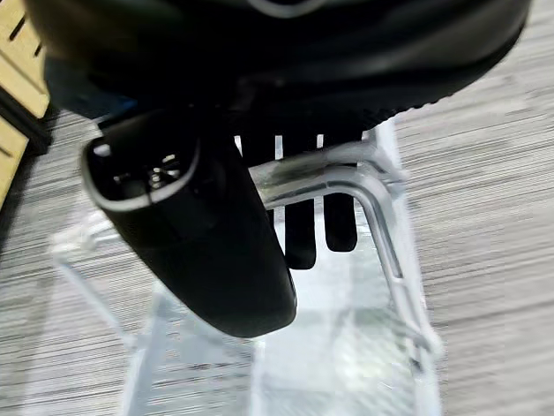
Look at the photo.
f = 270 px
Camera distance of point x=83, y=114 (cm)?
6.1 centimeters.
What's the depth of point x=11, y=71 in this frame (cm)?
94.4 centimeters.
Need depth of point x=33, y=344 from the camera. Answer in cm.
66.6 centimeters.
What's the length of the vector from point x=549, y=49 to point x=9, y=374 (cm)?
176.6 centimeters.
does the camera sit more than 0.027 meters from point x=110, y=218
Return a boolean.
True
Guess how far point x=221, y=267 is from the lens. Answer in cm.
6.1 centimeters.
